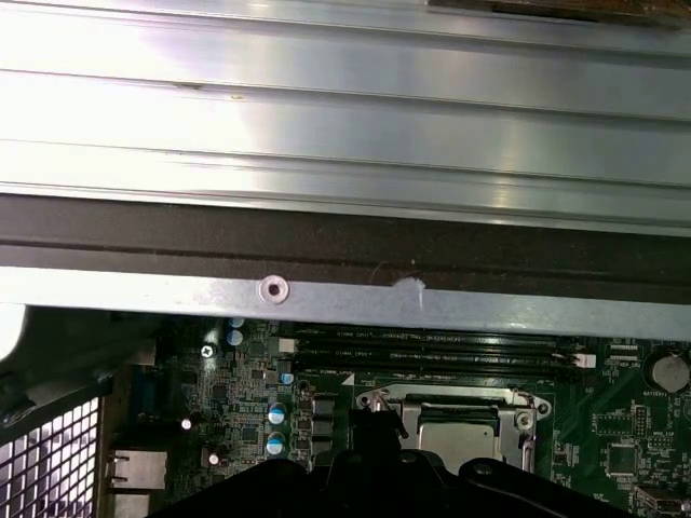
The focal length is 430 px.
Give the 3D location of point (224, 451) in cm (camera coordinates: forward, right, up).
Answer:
(21.3, -6.1, -9.4)

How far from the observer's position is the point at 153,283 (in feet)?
0.23

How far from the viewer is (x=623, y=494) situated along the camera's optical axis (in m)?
0.23

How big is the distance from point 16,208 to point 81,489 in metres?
0.15

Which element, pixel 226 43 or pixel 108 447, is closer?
pixel 108 447

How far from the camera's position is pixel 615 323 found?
2.95 inches

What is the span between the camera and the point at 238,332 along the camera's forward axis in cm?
21.1

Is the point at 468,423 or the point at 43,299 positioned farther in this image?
the point at 468,423

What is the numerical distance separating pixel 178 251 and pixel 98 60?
233mm

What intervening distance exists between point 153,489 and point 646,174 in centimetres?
31.8

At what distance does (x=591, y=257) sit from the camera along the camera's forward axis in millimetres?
74

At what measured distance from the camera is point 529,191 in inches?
10.16

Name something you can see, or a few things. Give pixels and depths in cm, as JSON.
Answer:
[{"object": "cpu", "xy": [460, 436], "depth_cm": 21.4}, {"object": "cover", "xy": [452, 404], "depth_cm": 22.0}]

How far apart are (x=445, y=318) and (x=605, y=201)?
23.8 cm

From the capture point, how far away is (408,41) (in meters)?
0.25

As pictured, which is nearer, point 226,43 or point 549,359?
point 549,359

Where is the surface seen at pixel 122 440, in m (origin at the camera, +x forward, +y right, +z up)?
(0.191, -0.101, -0.080)

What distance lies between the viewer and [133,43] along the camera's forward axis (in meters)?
0.24
